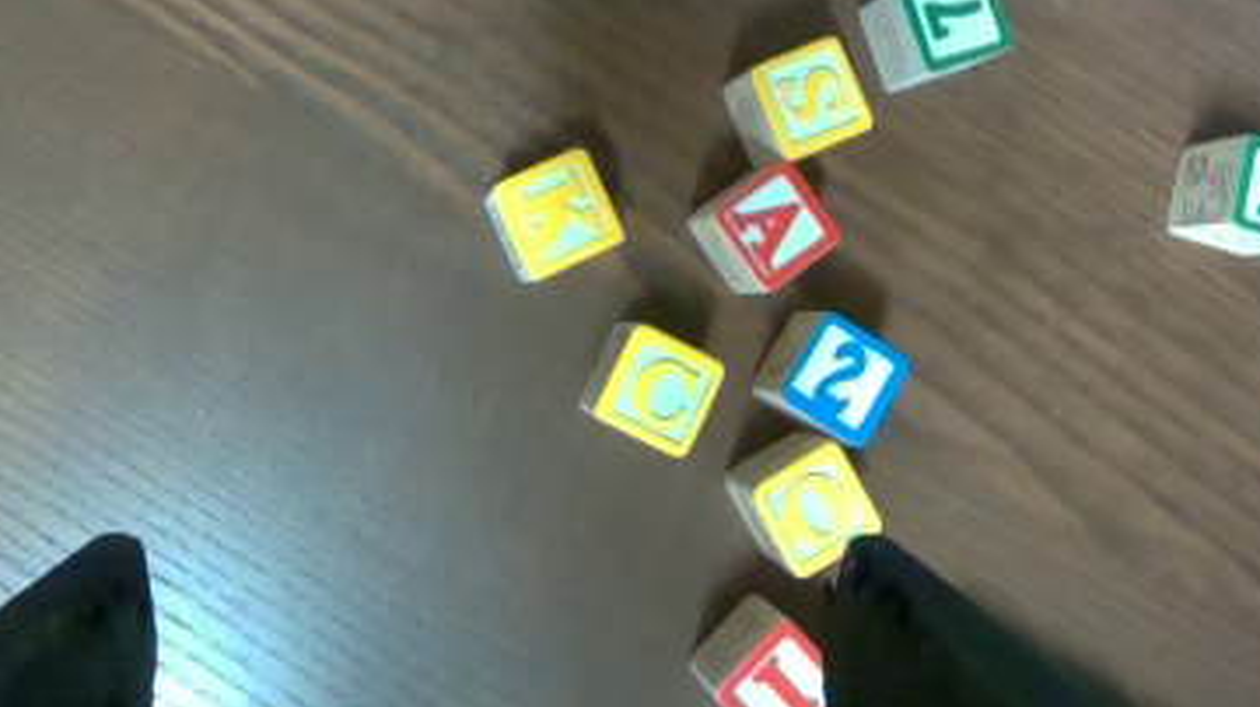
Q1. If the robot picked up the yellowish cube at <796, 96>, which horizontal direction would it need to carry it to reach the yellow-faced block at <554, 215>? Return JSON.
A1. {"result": "left"}

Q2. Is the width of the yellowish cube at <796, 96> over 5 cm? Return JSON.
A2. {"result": false}

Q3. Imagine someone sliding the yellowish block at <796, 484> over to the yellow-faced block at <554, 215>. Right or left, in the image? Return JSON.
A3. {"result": "left"}

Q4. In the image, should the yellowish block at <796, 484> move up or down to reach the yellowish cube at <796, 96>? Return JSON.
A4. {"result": "up"}

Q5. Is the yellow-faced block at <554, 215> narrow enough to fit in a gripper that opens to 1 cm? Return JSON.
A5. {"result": false}

